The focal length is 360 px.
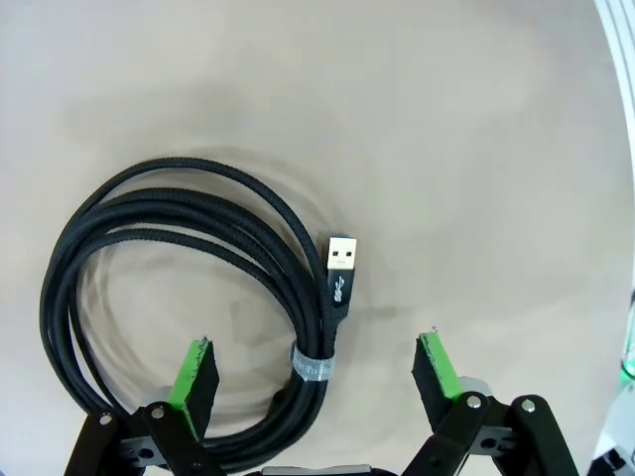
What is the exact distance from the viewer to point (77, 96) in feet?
0.416

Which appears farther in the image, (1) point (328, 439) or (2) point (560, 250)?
(1) point (328, 439)

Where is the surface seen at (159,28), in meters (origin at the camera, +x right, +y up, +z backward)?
(-0.065, 0.090, -0.121)

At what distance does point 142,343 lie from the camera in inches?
6.40

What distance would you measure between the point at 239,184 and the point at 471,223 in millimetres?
100

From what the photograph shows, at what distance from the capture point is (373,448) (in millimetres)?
187

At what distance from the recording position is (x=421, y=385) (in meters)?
0.122

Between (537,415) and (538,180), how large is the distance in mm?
106

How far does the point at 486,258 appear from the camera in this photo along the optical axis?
15.3cm

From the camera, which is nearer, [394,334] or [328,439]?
[394,334]

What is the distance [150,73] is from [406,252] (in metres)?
0.132

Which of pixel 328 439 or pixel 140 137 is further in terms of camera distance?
pixel 328 439

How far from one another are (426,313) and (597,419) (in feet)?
0.678

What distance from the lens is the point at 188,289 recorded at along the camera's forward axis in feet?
0.505

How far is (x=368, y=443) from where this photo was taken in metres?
0.185

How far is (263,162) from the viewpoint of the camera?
5.46 inches

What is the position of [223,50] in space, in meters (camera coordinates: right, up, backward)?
(-0.037, 0.077, -0.125)
